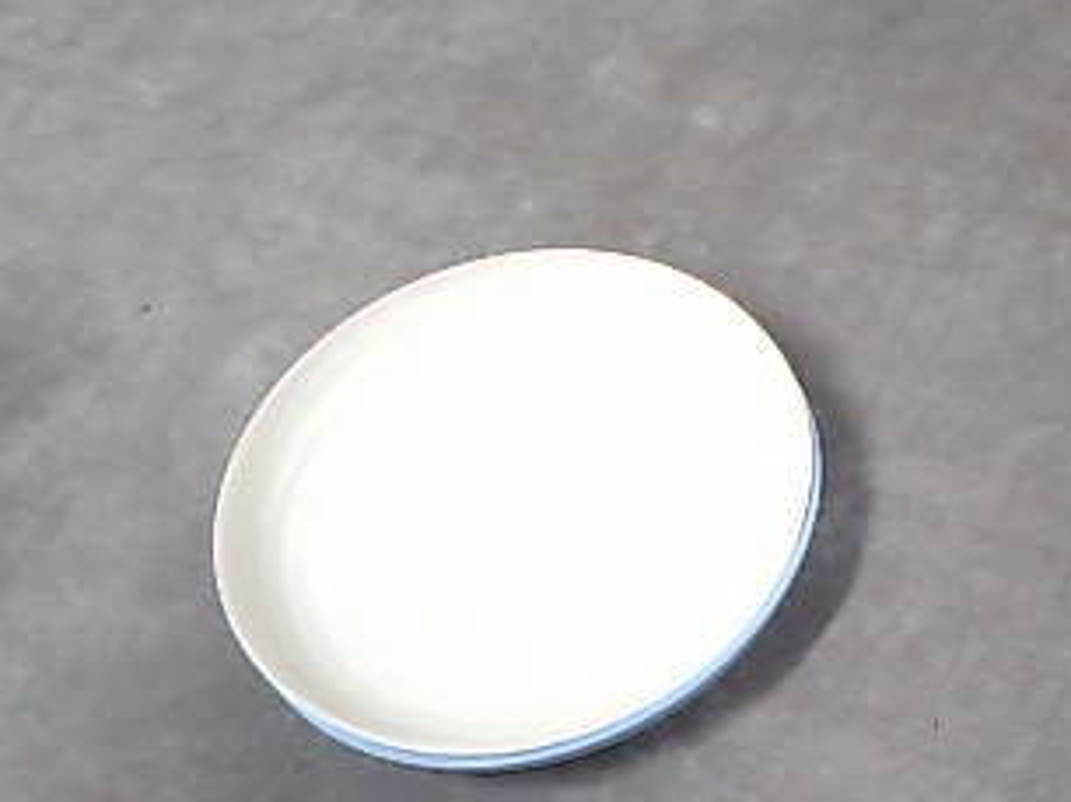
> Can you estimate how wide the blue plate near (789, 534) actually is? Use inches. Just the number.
7.9
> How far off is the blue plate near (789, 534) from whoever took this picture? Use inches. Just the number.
19.8
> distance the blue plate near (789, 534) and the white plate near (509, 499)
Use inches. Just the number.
4.2
